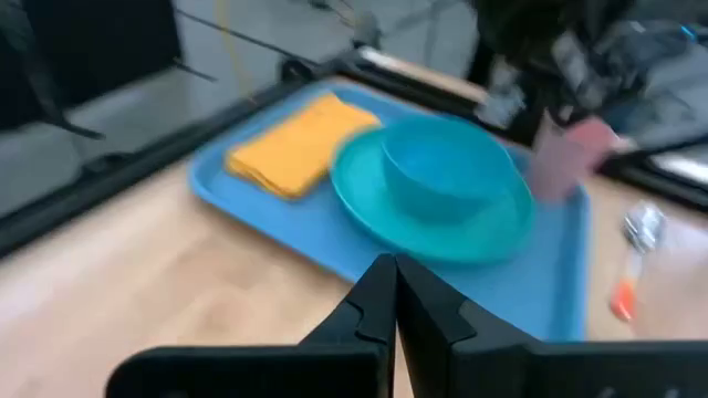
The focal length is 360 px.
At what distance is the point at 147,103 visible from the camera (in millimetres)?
1978

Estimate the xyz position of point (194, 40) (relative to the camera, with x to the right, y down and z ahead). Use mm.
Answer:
(-1225, -1223, 2675)

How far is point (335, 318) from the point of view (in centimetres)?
6.7

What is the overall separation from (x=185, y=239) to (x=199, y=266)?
0.040 m

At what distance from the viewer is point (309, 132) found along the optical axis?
516 millimetres

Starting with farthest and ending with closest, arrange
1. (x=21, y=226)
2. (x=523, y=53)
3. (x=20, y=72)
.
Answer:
(x=20, y=72) → (x=21, y=226) → (x=523, y=53)

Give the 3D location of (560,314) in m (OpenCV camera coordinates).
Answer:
(0.200, 0.110, 0.350)

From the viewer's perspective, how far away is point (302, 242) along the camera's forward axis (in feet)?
1.173

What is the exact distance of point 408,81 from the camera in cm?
69.2

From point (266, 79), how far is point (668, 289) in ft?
7.809

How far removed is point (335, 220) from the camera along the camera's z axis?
1.344 feet

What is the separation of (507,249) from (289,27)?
129.54 inches

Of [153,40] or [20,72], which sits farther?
[153,40]

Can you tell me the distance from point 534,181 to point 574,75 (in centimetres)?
26.3

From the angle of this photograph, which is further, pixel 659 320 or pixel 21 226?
pixel 659 320

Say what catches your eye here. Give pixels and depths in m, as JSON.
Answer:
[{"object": "bowl", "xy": [444, 166], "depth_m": 0.456}]

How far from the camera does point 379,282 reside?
0.275 feet

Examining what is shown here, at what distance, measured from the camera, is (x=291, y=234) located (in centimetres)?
38.0
